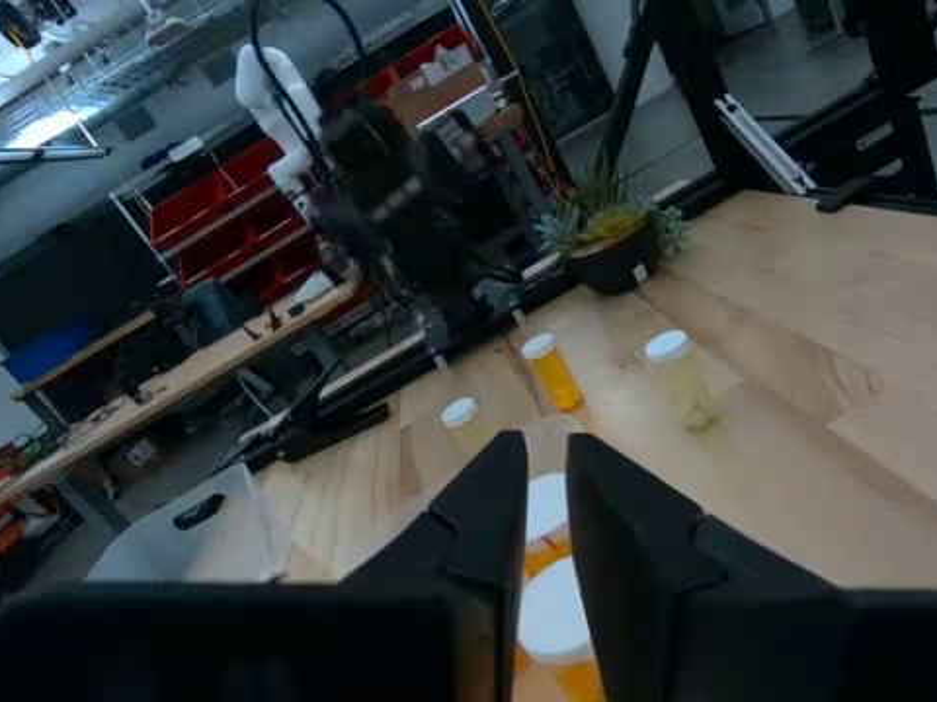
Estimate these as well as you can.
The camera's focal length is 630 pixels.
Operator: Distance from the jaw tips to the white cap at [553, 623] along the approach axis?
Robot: The white cap at [553, 623] is 3.3 in ahead.
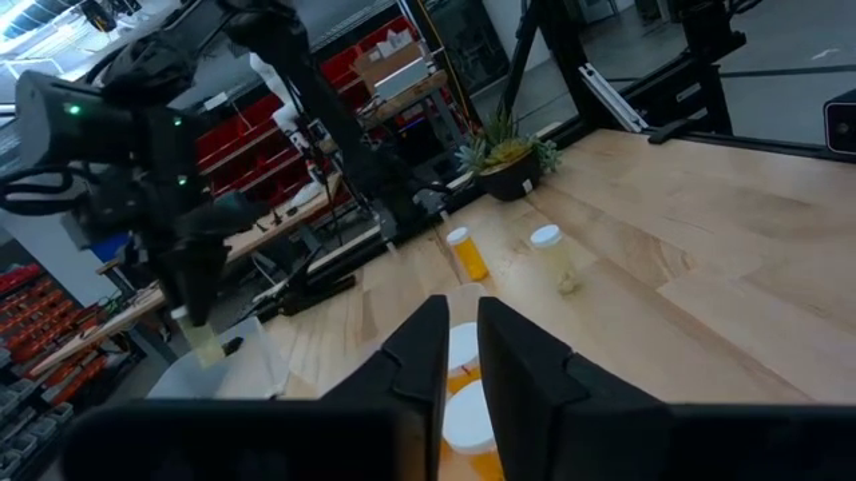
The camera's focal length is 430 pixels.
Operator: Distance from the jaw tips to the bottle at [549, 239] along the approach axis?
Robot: The bottle at [549, 239] is 10.5 in ahead.
